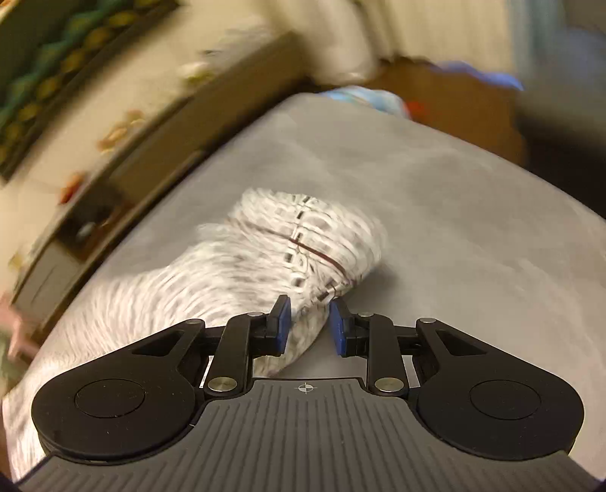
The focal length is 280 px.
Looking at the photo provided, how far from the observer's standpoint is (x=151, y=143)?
1057 mm

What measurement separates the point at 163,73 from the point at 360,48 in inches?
40.56

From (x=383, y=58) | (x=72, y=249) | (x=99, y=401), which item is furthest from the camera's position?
(x=383, y=58)

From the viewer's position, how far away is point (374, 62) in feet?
4.369

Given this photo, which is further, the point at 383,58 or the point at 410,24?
the point at 383,58

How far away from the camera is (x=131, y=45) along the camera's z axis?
0.971m

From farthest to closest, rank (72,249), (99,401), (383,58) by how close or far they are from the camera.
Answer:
1. (383,58)
2. (72,249)
3. (99,401)

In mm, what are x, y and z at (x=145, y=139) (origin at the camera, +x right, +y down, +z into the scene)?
(-714, -465, 1038)

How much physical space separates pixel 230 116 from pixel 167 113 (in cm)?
30.3

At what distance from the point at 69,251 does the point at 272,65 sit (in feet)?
4.432

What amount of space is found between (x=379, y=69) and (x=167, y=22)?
48.18 inches

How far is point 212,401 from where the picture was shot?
0.052m

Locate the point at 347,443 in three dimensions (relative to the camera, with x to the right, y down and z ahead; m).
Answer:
(0.008, 0.038, 0.044)

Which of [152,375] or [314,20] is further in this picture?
[314,20]

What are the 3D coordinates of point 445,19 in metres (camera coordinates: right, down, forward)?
(0.630, -1.037, 0.881)

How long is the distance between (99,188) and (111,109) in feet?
1.418

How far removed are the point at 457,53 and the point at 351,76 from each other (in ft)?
1.939

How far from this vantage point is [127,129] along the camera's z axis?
3.736 feet

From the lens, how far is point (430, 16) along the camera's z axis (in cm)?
92.4

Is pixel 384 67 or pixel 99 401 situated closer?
pixel 99 401

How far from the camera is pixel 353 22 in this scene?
44.52 inches

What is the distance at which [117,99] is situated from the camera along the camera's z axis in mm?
1094

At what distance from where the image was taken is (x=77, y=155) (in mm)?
1102
